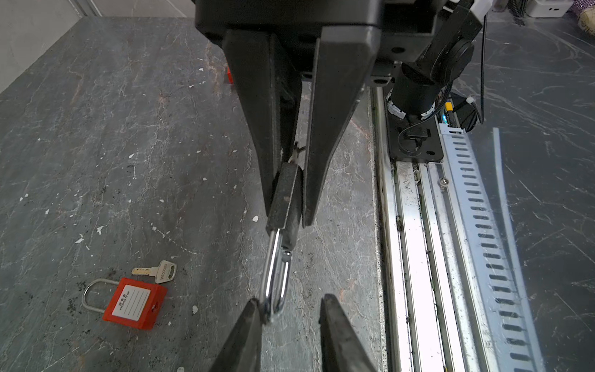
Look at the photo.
Q: What's the depth to point [572, 33], in millimetres?
A: 462 mm.
Q: Which one is closer up, point [83, 15] or point [576, 311]?
A: Point [576, 311].
Q: Find the depth of point [18, 55]. In millimetres, please.
A: 476 mm.
Q: Looking at this photo, what's the depth of point [308, 207], in millimetres?
A: 112 mm.
Q: point [117, 143] or point [77, 286] nearer to camera
A: Point [77, 286].
Q: I want to know how far point [572, 33] is from point [83, 15]. In millimetres, please.
A: 1109 mm.
